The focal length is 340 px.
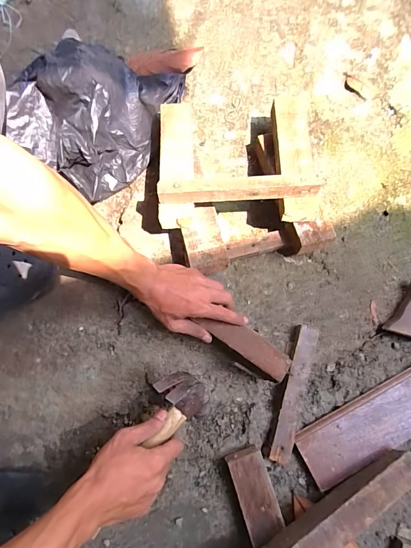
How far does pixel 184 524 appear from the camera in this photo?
0.491m

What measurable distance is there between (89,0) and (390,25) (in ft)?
2.081

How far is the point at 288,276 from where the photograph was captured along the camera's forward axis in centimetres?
57.9

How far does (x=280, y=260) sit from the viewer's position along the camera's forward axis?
0.585m

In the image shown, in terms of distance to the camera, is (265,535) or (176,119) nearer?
(265,535)

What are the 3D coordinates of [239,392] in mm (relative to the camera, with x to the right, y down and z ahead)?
(55, 189, 535)

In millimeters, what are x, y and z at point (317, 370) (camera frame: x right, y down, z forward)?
(187, 161, 559)

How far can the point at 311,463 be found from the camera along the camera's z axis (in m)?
0.506

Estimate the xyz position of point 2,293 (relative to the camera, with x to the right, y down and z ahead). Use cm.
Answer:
(-31.0, 3.0, 51.2)

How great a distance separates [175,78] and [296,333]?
50.6cm

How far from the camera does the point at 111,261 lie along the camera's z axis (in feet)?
1.224

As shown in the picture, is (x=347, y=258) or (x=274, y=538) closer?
(x=274, y=538)

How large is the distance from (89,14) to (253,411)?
831mm

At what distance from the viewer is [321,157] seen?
2.069 feet

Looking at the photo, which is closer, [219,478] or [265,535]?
[265,535]

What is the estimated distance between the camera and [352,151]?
2.074 ft

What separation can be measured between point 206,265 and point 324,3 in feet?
2.149

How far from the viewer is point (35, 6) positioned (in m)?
0.704

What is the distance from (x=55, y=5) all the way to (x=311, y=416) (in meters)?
0.932

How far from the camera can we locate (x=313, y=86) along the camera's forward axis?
65.8 cm

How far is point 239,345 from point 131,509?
0.236 meters

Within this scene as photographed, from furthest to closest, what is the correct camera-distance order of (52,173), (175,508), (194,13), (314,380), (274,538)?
(194,13), (314,380), (175,508), (274,538), (52,173)

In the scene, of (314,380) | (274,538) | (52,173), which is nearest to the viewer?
(52,173)
